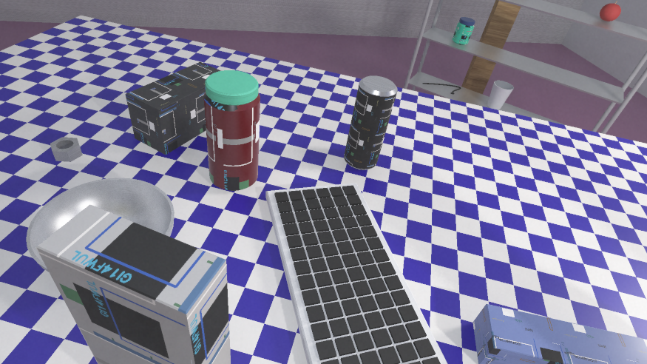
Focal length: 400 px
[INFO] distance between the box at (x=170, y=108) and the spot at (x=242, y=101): 150 millimetres
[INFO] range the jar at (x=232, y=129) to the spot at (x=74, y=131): 289 millimetres
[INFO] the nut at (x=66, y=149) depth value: 528 millimetres
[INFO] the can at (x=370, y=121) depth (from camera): 547 millimetres
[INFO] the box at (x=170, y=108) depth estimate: 541 millimetres
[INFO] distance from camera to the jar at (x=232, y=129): 465 millimetres
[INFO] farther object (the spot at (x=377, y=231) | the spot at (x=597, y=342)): the spot at (x=377, y=231)
